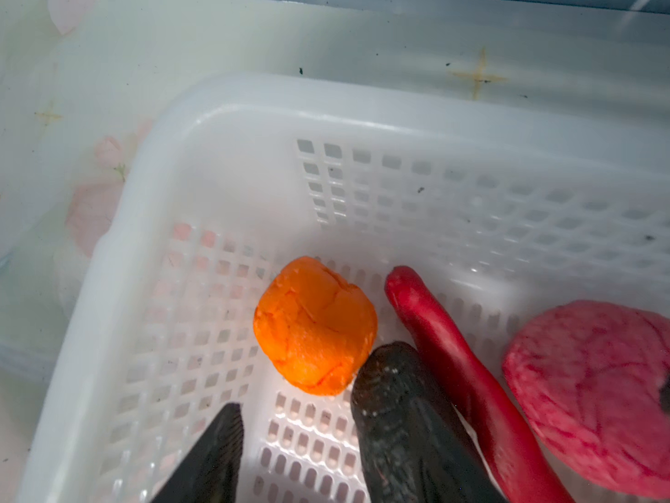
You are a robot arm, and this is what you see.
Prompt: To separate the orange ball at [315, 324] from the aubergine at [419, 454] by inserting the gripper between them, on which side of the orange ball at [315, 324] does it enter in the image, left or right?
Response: Right

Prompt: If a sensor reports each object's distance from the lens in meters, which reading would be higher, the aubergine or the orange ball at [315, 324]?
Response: The orange ball

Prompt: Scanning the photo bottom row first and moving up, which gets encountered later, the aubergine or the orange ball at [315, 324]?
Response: The orange ball

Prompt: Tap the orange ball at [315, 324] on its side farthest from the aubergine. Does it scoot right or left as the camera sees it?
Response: Right

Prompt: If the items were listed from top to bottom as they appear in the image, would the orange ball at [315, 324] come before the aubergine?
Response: Yes

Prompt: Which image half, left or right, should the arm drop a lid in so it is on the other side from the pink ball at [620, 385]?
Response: Left

